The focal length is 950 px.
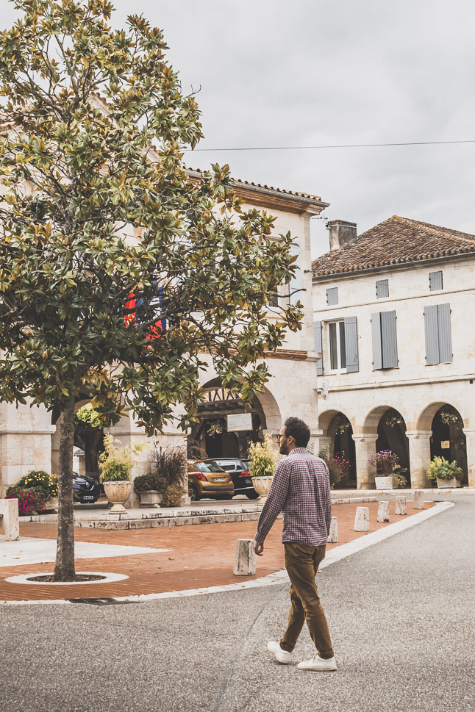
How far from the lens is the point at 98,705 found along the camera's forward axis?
552 centimetres

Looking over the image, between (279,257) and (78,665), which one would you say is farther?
(279,257)

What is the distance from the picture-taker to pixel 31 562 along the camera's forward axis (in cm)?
1372

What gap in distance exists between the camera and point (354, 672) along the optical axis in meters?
6.39

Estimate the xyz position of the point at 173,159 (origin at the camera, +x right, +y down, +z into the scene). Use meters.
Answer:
(-0.78, -2.40, 11.59)

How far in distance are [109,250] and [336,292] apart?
30434 mm

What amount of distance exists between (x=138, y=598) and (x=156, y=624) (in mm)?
1734

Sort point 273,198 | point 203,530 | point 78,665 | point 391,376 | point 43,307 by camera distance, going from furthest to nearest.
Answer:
point 391,376 → point 273,198 → point 203,530 → point 43,307 → point 78,665

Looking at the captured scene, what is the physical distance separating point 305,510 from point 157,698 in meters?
1.65

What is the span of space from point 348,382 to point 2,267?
2971 centimetres

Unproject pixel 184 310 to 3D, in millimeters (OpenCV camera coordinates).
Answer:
(-648, -564, 11782)

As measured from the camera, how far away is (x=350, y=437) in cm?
4244

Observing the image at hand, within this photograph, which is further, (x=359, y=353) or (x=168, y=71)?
(x=359, y=353)

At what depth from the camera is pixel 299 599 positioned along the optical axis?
659 cm

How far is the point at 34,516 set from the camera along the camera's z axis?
21219 mm

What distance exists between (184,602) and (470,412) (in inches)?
1086

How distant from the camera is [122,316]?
1157cm

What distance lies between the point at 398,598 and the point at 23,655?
4.12 m

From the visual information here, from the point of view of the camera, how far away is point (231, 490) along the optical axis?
31256mm

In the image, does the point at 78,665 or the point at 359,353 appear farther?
the point at 359,353

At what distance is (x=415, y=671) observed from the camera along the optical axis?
6363 mm

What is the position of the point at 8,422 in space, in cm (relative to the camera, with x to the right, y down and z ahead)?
(-524, 151, 2212)

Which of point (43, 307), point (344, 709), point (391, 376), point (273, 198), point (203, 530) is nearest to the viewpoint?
point (344, 709)
